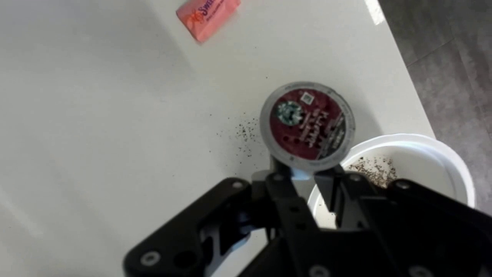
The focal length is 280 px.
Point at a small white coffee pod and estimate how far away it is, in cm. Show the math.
Pixel: (309, 125)
Endpoints: (260, 112), (352, 139)
Apparent size = √((352 − 260)² + (139 − 112)²) = 96 px
True size ≈ 4.8 cm
Distance = focal length × true size / apparent size = 280 × 4.8 / 96 = 14.0 cm
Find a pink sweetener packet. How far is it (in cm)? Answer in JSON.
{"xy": [207, 17], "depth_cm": 24.0}
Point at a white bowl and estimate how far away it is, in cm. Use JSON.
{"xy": [466, 181], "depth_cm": 24.6}
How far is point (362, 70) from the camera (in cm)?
26.9
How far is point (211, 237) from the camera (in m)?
0.10
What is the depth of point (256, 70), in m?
0.26
